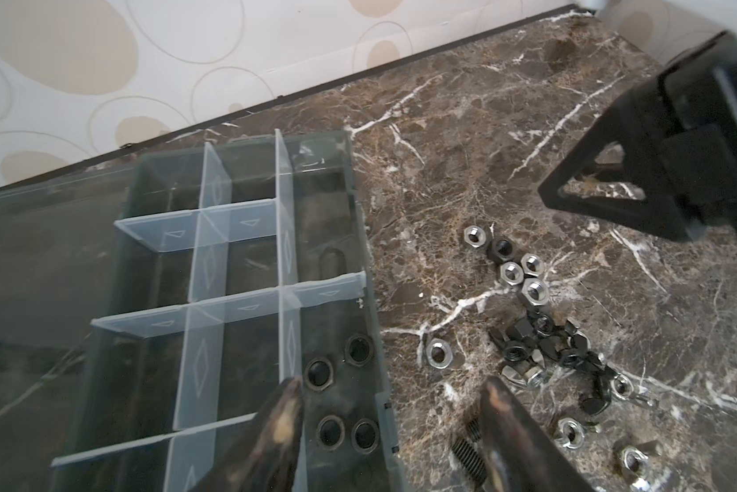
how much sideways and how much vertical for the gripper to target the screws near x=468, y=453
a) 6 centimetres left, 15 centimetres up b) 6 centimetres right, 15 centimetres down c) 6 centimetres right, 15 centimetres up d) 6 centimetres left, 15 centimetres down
b) 6 centimetres right, 15 centimetres down
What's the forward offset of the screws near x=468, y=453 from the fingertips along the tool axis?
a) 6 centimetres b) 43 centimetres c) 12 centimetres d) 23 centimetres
a) 6 centimetres
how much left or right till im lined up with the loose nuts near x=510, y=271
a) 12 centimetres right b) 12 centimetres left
a) 12 centimetres right
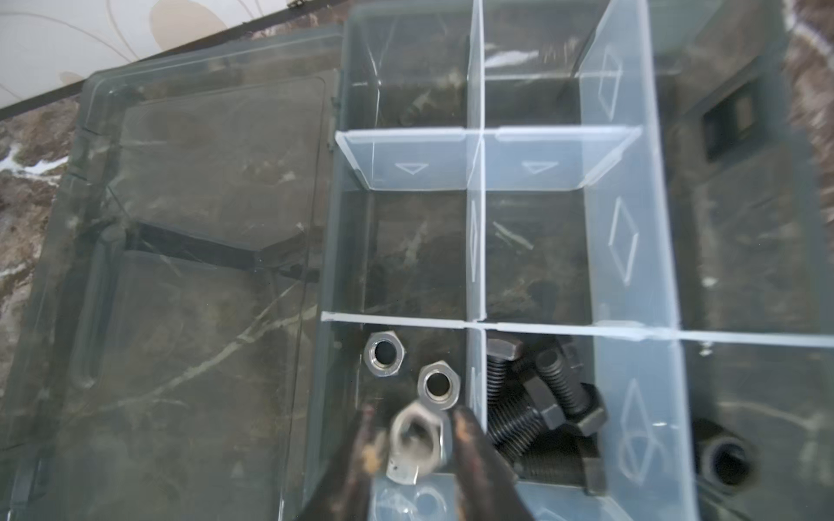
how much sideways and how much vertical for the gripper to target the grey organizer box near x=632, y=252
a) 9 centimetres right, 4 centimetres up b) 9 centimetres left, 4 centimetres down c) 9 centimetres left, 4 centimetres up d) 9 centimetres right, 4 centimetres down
a) 9 centimetres right, 4 centimetres up
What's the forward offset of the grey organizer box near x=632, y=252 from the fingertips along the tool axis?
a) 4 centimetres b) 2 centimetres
a) 4 centimetres
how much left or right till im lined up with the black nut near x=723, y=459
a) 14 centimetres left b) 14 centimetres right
b) 14 centimetres right
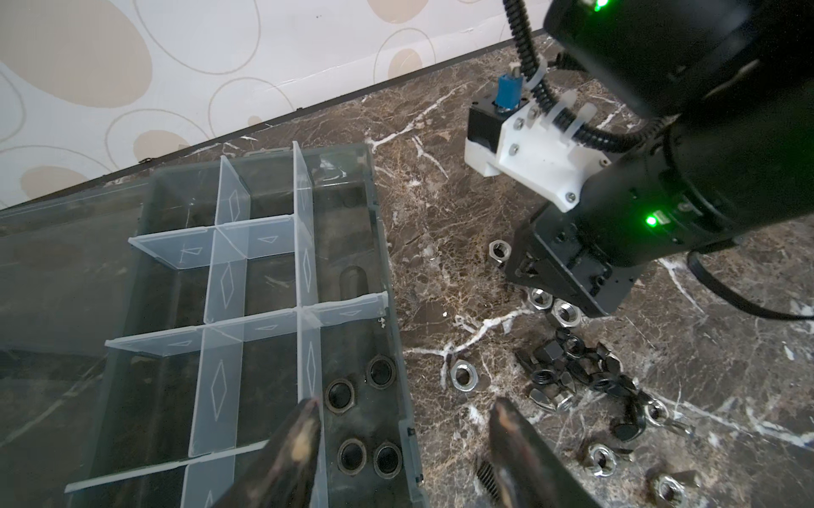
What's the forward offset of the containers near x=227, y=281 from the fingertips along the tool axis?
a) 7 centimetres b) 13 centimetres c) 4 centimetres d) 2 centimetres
b) 13 centimetres
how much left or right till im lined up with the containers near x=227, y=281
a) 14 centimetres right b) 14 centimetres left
b) 14 centimetres left
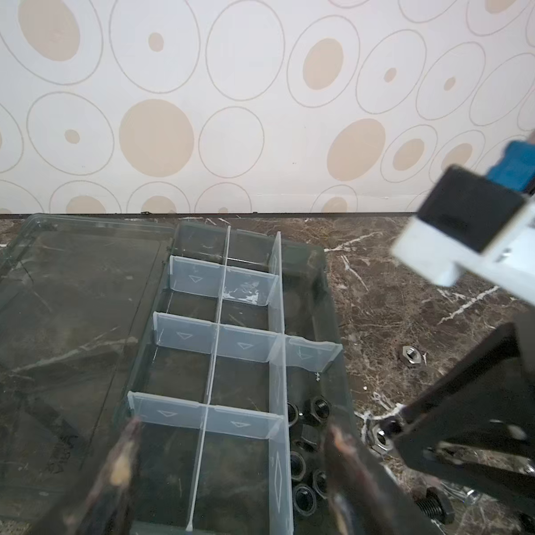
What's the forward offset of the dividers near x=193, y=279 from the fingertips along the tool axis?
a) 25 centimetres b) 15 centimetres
a) 25 centimetres
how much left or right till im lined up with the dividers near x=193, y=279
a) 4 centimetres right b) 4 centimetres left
b) 4 centimetres left
